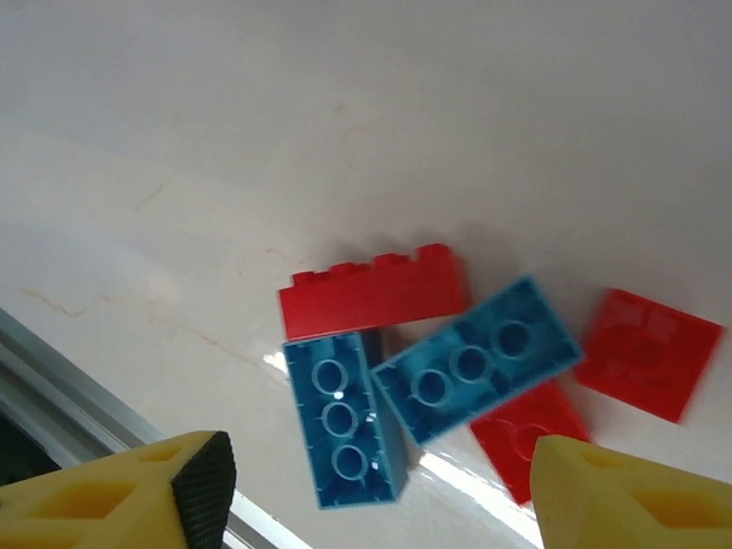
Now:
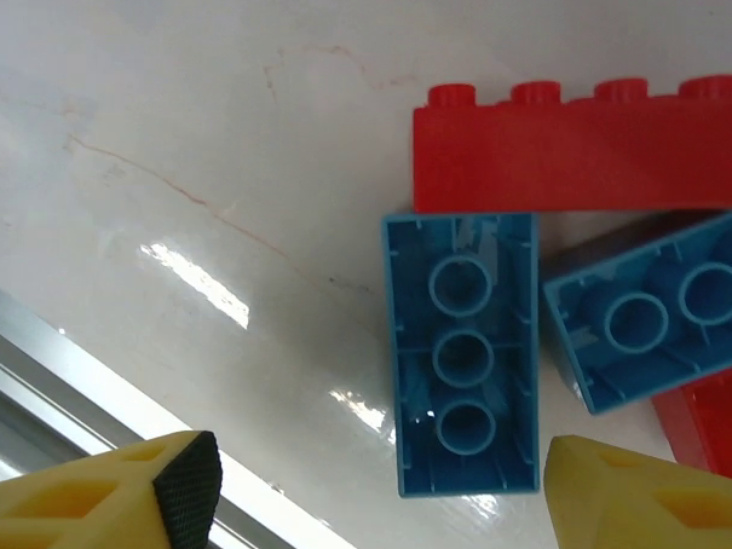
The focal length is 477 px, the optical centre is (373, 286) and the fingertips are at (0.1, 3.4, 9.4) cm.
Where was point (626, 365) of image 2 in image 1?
[434, 414]
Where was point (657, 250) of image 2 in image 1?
[429, 342]
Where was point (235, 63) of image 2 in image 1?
[222, 265]
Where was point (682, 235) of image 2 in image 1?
[438, 332]
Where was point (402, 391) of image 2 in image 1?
[309, 442]
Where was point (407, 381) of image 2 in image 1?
[312, 436]
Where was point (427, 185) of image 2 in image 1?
[292, 325]
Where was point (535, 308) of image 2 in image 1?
[369, 385]
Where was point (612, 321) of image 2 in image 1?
[419, 387]
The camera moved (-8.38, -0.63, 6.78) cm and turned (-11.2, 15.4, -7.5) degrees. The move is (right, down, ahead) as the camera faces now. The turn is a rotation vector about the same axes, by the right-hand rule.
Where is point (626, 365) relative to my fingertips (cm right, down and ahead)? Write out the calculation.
In image 1: (434, 414)
Lens distortion: small
Corrected for the turn = (434, 414) rotated by (11.2, -15.4, 7.5) degrees = (294, 316)
Disparity in x = 294 - 626 = -332 px
Pixels from centre = 294 - 373 = -79 px
Depth = (focal length * move right - pixels from centre * move ahead) / disparity = (477 * (-8.38) - (-79) * 6.78) / (-332) = (-3997.26 - (-535.62)) / (-332) = -3461.64 / (-332) = 10.4 cm
Right of the camera = (x - centre x) * depth / focal length = (626 - 373) * 10.4 / 477 = 5.5 cm
Down from the camera = (y - centre y) * depth / focal length = (365 - 286) * 10.4 / 477 = 1.7 cm
From the fingertips = (right, down, depth) - fingertips = (5.5, 1.7, 10.4) - (0.1, 3.4, 9.4) = (5.4, -1.7, 1.0) cm
Would closing now pinch that exact spot? no
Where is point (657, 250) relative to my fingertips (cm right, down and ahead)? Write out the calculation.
In image 1: (429, 342)
Lens distortion: small
Corrected for the turn = (429, 342) rotated by (11.2, -15.4, 7.5) degrees = (298, 247)
Disparity in x = 298 - 657 = -359 px
Pixels from centre = 298 - 373 = -75 px
Depth = (focal length * move right - pixels from centre * move ahead) / disparity = (477 * (-8.38) - (-75) * 6.78) / (-359) = (-3997.26 - (-508.5)) / (-359) = -3488.76 / (-359) = 9.7 cm
Right of the camera = (x - centre x) * depth / focal length = (657 - 373) * 9.7 / 477 = 5.8 cm
Down from the camera = (y - centre y) * depth / focal length = (250 - 286) * 9.7 / 477 = -0.7 cm
From the fingertips = (right, down, depth) - fingertips = (5.8, -0.7, 9.7) - (0.1, 3.4, 9.4) = (5.7, -4.1, 0.3) cm
Would closing now pinch that exact spot? no
